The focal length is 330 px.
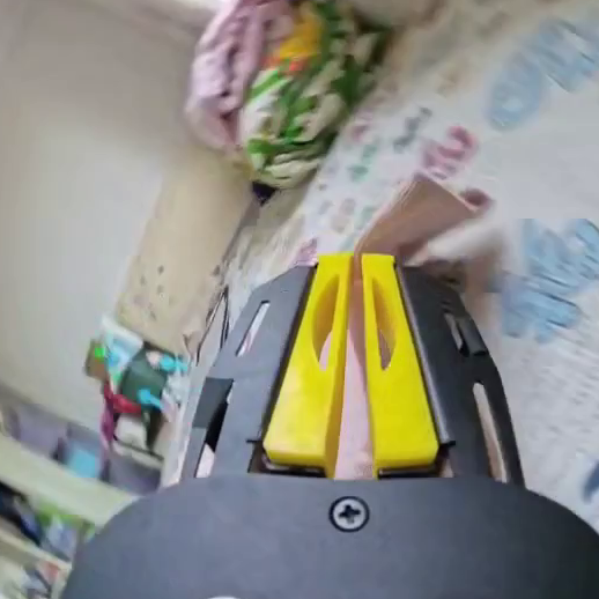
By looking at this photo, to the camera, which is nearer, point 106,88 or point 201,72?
point 201,72

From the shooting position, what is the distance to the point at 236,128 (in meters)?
1.48

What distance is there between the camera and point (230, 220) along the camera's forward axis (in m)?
3.10

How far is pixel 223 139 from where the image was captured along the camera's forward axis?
5.027ft

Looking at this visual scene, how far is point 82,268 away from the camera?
317.0 cm

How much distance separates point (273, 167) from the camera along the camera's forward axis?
1.41 metres

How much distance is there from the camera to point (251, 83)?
1.37m

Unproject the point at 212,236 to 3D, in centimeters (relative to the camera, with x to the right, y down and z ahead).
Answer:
(-86.4, -60.0, 314.9)

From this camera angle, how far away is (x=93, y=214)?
2.99 metres

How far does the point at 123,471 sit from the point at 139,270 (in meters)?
2.94

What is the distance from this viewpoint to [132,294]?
3323 millimetres

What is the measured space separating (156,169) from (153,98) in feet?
2.25

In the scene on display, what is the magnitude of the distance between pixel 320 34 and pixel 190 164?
2.04 metres

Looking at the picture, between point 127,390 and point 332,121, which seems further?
point 127,390

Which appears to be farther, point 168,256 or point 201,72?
point 168,256

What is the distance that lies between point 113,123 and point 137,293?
5.634 ft

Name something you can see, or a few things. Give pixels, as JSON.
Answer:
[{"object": "pink sleeve cuff", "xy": [423, 215]}]

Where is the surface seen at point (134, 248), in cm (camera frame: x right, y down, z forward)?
(-169.7, -49.1, 315.9)
